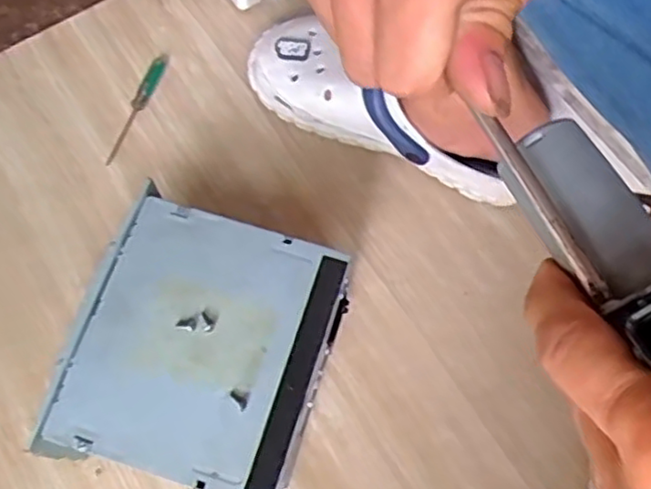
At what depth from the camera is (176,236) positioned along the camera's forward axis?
469 millimetres

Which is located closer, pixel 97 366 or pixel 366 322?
pixel 97 366

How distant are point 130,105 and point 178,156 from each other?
60 mm

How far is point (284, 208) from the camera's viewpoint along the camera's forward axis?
0.587 meters

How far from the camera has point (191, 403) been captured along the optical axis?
0.432 m

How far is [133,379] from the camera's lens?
1.424 ft

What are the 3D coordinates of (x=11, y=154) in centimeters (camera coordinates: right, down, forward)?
(-25.8, -7.4, 57.0)

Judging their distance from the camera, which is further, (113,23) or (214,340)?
(113,23)

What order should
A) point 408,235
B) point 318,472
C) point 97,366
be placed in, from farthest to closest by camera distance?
point 408,235 > point 318,472 > point 97,366

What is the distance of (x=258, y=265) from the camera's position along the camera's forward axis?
466 mm

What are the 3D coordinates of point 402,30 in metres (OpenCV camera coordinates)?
(0.022, -0.061, 0.196)

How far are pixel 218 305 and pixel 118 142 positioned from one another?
212mm

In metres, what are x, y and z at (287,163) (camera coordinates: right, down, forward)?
(-0.033, -0.070, 0.598)

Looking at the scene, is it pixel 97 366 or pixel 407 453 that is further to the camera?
pixel 407 453

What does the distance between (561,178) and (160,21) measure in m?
0.485

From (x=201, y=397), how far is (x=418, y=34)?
11.94 inches

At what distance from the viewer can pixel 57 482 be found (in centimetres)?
51.1

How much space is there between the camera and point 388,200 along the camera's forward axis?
0.587 metres

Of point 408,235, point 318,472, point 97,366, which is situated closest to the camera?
point 97,366

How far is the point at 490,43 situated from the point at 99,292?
0.330 m

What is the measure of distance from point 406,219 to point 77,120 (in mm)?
291

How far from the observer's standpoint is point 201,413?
16.96 inches

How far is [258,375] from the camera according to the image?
17.40 inches
